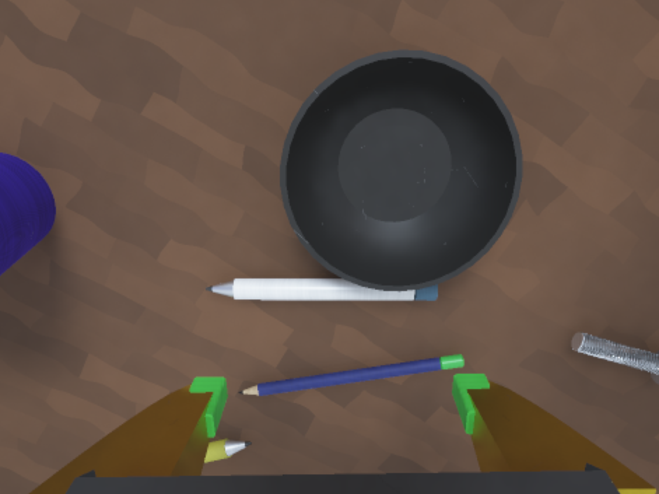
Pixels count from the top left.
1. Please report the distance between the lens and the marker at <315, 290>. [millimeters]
294 mm.
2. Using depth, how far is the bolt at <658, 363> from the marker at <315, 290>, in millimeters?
207 mm.
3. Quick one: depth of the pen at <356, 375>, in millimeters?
318 mm.
